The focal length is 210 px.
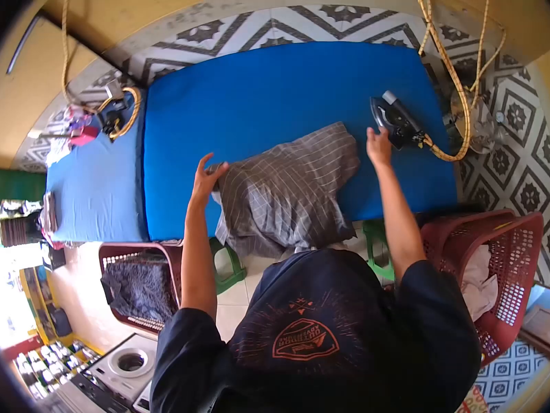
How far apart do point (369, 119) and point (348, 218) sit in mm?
395

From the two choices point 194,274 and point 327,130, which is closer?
point 194,274

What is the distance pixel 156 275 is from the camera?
0.696m

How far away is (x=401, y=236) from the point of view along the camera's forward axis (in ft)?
1.234

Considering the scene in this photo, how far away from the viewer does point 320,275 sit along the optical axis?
36.8cm

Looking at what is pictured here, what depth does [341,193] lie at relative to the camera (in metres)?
0.619

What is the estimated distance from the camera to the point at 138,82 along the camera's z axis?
2.189 feet

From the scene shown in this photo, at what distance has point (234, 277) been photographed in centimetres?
118.1

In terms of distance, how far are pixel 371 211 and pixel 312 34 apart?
67.8cm

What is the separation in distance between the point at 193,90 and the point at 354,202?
2.470 feet

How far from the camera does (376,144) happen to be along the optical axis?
48.5 centimetres

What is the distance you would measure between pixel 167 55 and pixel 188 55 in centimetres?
8.6

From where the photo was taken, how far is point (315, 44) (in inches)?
25.73

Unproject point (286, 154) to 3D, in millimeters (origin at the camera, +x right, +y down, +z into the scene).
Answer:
(33, -155, 616)

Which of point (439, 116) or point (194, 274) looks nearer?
point (194, 274)

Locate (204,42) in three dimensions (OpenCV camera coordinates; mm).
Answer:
(-271, -588, 571)

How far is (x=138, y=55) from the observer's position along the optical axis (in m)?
0.526

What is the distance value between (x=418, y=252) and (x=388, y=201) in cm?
13.4

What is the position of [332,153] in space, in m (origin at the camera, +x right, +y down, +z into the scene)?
(0.164, -0.149, 0.576)

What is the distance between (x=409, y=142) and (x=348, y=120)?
0.257m
